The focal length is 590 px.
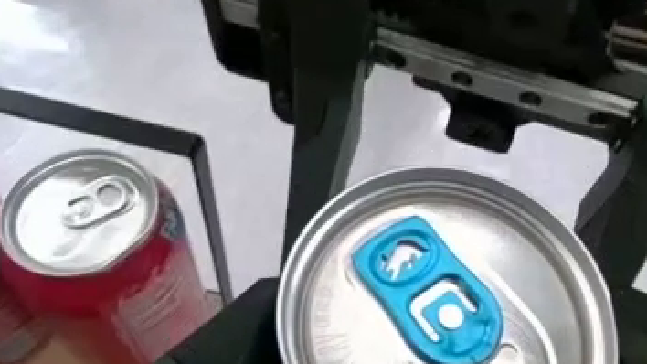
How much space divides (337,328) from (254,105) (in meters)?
0.408

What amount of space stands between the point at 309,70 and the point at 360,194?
7.2cm

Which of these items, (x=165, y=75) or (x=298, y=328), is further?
(x=165, y=75)

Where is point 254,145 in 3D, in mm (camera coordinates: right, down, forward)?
(-51, -27, 457)

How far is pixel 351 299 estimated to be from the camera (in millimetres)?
88

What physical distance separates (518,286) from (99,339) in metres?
0.186

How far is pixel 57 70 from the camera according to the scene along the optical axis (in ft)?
1.613

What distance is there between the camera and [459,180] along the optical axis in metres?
0.094

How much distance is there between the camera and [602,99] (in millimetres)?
155

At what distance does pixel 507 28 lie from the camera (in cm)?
15.0

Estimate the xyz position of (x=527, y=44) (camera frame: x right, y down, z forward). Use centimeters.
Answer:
(5.3, -3.5, 15.2)

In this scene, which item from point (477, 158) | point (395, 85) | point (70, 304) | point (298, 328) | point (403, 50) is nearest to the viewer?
point (298, 328)

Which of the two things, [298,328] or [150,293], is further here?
[150,293]

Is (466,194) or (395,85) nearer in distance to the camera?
(466,194)

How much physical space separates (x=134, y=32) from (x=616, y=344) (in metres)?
0.509

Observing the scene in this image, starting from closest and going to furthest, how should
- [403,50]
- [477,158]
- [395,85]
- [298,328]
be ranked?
[298,328] → [403,50] → [477,158] → [395,85]

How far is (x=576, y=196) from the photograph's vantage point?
17.48 inches

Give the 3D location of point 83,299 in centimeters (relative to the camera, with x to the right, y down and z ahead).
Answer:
(-8.2, 4.0, 20.9)

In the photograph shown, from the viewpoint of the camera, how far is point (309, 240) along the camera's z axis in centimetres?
9.2

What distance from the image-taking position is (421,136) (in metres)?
0.474

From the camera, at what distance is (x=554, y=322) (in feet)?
0.279

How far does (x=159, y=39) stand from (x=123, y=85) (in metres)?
0.060
